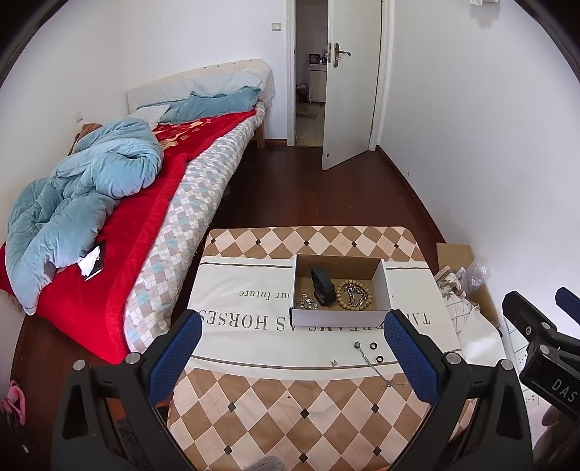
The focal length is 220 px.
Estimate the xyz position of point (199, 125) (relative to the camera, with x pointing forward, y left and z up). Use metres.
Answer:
(1.325, 0.660, 0.865)

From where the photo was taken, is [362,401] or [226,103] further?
[226,103]

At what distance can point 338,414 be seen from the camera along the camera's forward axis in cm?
28.4

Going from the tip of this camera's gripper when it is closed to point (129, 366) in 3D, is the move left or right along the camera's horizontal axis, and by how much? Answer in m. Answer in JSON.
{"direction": "left", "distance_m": 0.059}

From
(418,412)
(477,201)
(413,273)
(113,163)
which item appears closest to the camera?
(418,412)

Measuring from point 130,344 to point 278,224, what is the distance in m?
1.048

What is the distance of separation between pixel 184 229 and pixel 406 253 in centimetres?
62.2

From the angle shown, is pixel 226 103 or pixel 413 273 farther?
pixel 226 103

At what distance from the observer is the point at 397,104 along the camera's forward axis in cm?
152.0

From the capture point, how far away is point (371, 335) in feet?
1.269

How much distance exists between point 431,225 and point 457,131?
63.3 cm

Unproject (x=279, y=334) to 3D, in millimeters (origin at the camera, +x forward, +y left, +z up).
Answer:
(394, 23, -165)

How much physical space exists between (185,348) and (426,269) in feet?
1.869

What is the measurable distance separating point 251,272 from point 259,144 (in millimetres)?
1964

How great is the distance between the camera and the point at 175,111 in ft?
5.001

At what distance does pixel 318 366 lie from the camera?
348 millimetres

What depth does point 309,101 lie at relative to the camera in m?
4.037

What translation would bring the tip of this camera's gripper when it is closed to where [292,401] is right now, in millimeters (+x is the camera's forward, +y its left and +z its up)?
(173, -2, -223)

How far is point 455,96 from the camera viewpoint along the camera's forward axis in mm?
776

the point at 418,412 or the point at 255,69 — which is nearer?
the point at 418,412

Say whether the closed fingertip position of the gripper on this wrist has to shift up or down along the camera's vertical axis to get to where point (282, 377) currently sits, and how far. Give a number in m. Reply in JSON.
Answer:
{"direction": "down", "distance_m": 0.191}

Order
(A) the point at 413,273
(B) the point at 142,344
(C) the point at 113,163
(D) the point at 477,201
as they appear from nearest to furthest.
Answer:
(B) the point at 142,344
(A) the point at 413,273
(C) the point at 113,163
(D) the point at 477,201

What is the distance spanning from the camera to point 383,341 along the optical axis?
37.7cm

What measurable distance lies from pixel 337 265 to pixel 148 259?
455mm

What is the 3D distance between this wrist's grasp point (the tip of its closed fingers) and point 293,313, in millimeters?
249

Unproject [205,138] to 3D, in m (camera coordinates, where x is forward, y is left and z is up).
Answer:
(1.042, 0.468, 0.580)

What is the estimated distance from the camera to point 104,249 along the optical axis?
1.490ft
